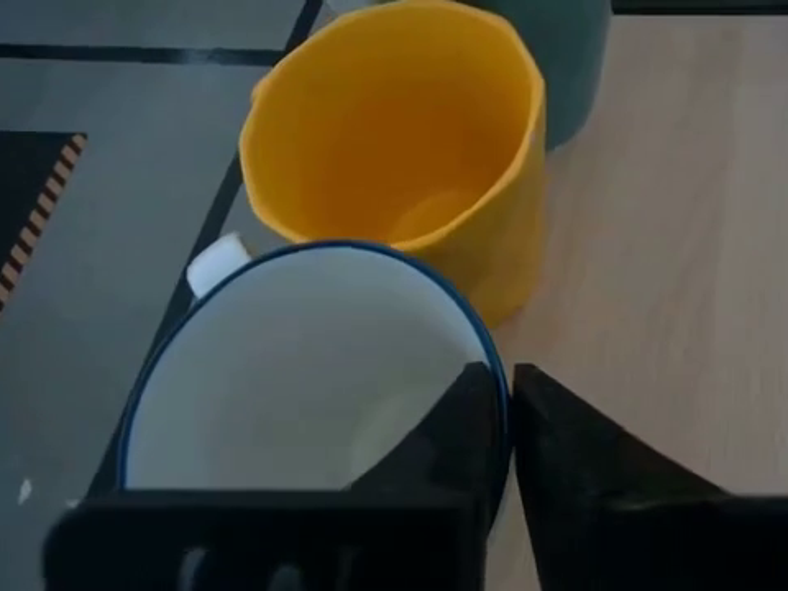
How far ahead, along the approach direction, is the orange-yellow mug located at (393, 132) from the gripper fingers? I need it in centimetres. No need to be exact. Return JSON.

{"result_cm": 10}

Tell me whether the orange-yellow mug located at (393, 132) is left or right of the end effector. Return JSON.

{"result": "left"}

